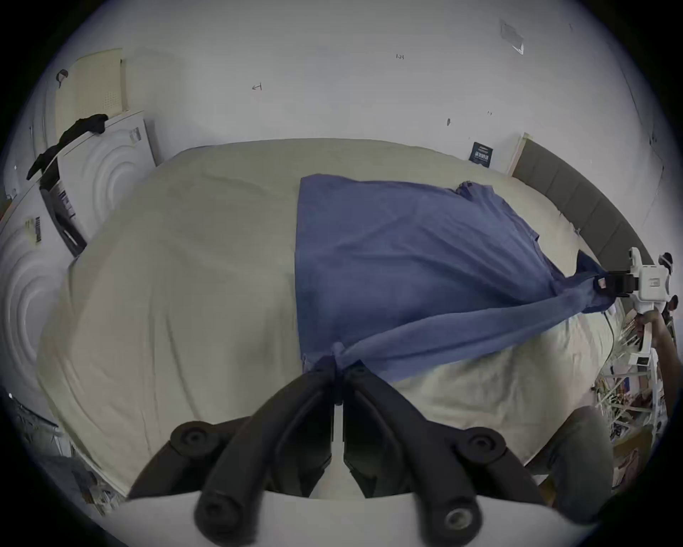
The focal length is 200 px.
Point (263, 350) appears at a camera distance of 19.2 centimeters.
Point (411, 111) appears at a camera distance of 75.3 centimeters.
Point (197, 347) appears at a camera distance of 18.1 centimeters.
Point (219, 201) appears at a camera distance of 36.0 centimeters.
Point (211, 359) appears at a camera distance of 17.6 centimeters.
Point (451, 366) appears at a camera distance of 16.2 centimeters.
